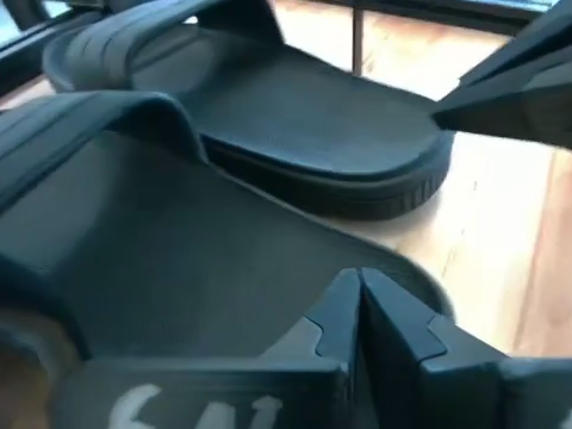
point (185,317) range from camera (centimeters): 13.0
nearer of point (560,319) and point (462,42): point (560,319)
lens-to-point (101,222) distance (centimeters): 15.5
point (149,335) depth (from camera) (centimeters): 12.8
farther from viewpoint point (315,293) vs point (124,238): point (124,238)
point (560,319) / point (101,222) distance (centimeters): 17.5
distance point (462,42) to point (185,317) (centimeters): 25.9
